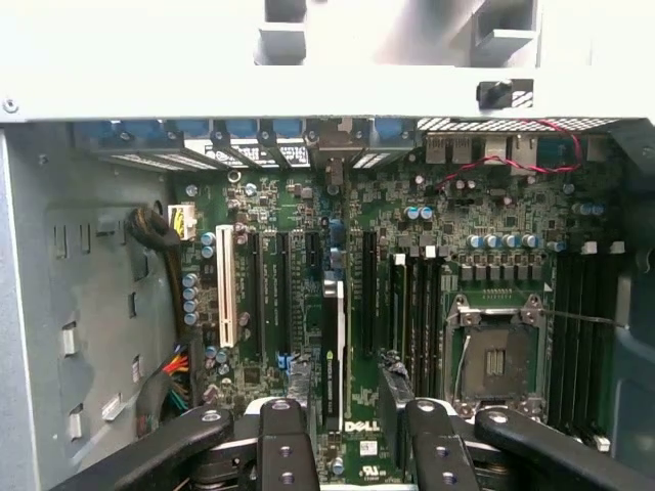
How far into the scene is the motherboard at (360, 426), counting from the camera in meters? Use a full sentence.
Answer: The range from the camera to the motherboard at (360, 426) is 0.306 metres.
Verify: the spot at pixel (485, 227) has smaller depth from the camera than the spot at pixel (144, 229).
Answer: Nope
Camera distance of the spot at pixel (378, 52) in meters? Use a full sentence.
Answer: The z-distance from the camera to the spot at pixel (378, 52) is 0.294 metres.
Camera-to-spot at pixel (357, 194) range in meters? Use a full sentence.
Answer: The camera is separated from the spot at pixel (357, 194) by 0.288 metres.
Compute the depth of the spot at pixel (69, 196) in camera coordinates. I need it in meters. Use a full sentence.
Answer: The camera sees the spot at pixel (69, 196) at a depth of 0.175 metres.
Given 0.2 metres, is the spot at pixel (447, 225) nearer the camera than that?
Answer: Nope
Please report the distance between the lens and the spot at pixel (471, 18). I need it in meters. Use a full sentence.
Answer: The estimated depth of the spot at pixel (471, 18) from the camera is 0.292 metres.
